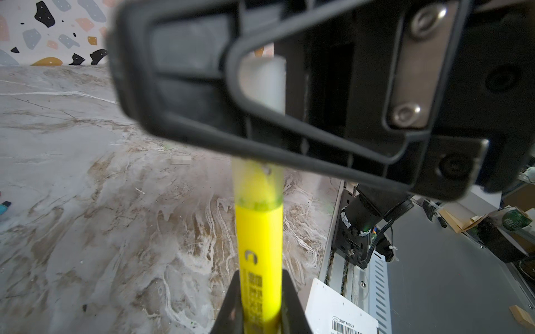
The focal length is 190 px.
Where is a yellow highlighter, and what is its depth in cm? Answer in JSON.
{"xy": [266, 294], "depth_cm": 6.2}
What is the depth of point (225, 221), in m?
0.318
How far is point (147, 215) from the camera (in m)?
0.276
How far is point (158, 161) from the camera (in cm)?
35.4
